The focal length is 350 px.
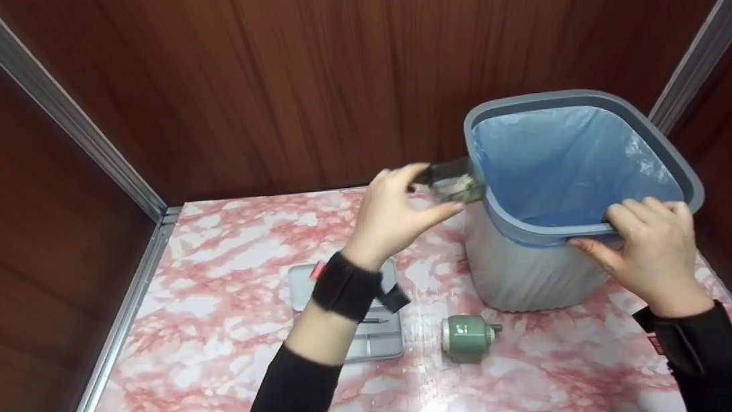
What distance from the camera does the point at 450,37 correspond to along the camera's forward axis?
0.623 metres

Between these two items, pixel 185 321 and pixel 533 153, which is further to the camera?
pixel 185 321

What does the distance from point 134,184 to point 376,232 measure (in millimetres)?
744

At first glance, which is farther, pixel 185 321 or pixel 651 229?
pixel 185 321

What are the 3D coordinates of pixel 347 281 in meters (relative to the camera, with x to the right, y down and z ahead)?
(-0.017, 0.072, 0.340)

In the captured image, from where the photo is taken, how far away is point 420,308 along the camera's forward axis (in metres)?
0.660

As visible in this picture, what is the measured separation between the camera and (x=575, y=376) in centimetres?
55.7

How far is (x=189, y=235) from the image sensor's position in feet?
2.771

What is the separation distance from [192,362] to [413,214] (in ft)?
1.765

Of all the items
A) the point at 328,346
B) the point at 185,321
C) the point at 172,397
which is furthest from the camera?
the point at 185,321

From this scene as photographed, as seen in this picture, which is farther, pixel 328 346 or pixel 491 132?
pixel 491 132

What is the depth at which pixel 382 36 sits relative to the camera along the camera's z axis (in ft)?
2.033

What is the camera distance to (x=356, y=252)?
357 millimetres

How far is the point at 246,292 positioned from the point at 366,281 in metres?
0.457

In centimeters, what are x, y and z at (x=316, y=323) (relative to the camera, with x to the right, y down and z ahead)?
(-4.7, 11.3, 34.3)

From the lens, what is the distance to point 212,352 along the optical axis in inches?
25.93

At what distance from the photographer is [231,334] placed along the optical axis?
67.5 cm

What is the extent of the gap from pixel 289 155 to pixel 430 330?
1.600 feet

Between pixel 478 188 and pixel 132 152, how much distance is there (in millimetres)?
769

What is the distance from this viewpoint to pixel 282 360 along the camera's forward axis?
0.357m

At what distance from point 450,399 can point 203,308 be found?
0.494 meters

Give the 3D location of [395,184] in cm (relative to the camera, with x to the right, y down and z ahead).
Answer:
(3.1, -2.3, 37.3)

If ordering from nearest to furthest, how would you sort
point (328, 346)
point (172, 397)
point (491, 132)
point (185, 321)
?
point (328, 346), point (491, 132), point (172, 397), point (185, 321)
